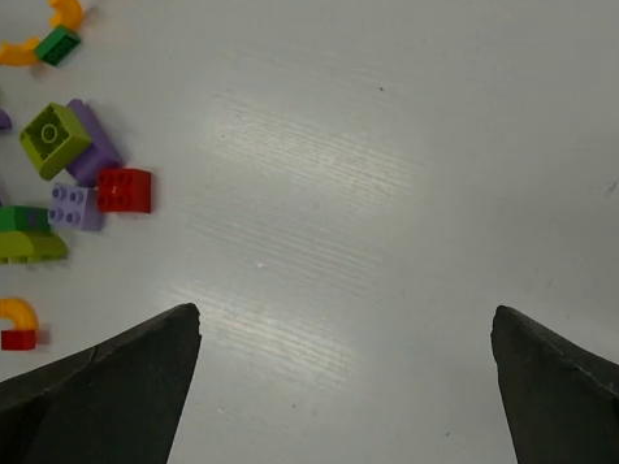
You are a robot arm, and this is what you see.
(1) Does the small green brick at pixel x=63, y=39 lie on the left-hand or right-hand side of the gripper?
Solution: Left, judging by the image.
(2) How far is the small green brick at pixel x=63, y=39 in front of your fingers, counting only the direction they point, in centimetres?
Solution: Around 29 centimeters to go.
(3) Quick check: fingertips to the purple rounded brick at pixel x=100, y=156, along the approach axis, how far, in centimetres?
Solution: 21 centimeters ahead.
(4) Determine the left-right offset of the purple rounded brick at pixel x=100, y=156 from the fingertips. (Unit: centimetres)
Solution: Roughly 19 centimeters to the left for the purple rounded brick at pixel x=100, y=156.
